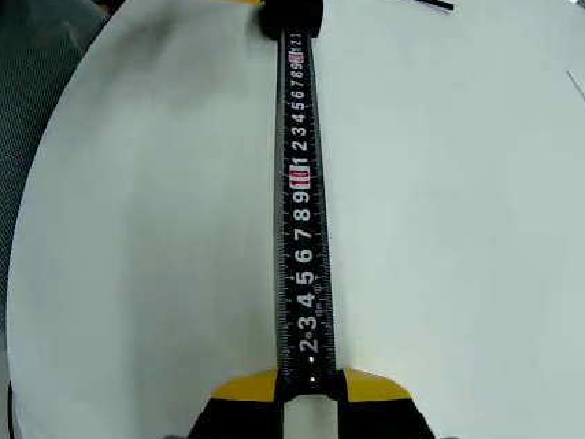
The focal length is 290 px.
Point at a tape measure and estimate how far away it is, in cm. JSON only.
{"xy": [304, 307], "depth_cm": 11.4}
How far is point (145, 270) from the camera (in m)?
0.141
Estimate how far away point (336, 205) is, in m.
0.150
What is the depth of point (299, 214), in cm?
12.7
